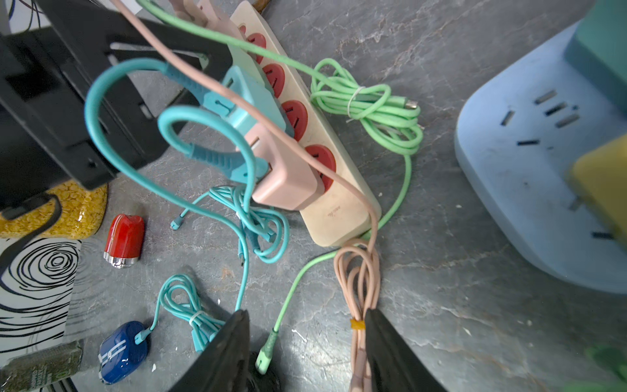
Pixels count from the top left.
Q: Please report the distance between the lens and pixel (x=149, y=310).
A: Around 30.1 cm.
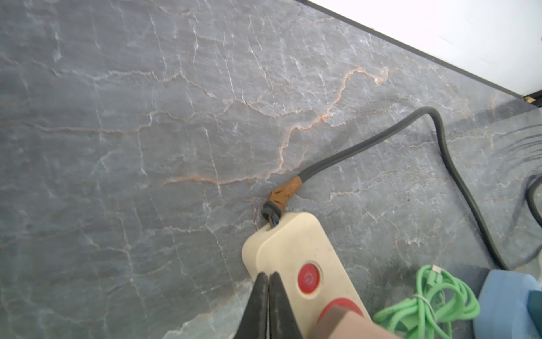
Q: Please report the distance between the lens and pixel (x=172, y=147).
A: Around 12.0 cm.
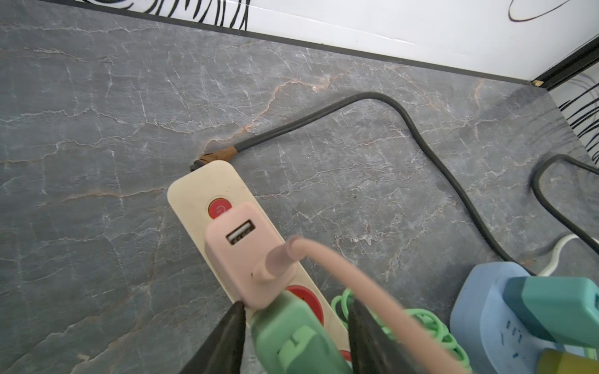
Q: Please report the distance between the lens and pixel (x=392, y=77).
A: Around 29.0 cm.
